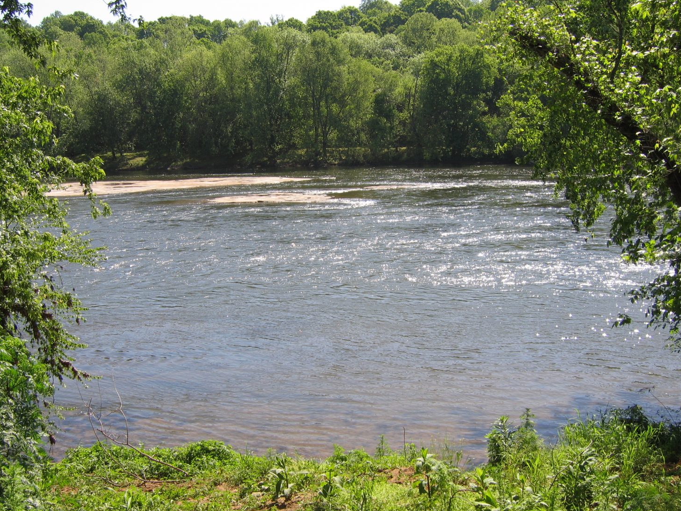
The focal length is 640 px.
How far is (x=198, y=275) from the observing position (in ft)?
69.6

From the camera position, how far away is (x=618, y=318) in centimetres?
1496

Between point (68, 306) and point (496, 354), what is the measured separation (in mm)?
8228

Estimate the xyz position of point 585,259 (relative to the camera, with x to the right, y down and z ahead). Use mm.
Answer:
(8000, 122, 21037)

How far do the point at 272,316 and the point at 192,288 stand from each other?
4.21m

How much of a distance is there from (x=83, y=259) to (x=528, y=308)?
1087 centimetres

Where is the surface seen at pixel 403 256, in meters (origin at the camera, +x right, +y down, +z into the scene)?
(2.23, 0.05, 22.86)

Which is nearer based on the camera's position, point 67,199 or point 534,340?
point 534,340

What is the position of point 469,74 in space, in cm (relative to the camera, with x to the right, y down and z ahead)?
(1400, -1959, 7006)

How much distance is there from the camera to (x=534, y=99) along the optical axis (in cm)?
1108

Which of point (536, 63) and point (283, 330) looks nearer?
point (536, 63)

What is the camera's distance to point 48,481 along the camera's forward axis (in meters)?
6.78

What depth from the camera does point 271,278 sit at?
20.6 meters

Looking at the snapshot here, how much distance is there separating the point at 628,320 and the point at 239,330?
8976 mm

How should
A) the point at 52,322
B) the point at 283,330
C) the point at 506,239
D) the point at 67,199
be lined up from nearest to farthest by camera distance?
1. the point at 52,322
2. the point at 283,330
3. the point at 506,239
4. the point at 67,199

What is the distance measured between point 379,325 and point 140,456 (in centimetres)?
820

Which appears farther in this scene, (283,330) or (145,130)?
(145,130)

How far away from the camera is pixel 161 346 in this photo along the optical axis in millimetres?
14385

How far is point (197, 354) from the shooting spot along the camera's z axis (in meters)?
13.7

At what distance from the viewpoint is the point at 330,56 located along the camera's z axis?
72184 millimetres

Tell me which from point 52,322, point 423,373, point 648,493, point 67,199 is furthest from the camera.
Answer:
point 67,199

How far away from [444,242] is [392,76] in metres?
55.2

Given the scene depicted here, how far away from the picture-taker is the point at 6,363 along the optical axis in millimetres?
5056
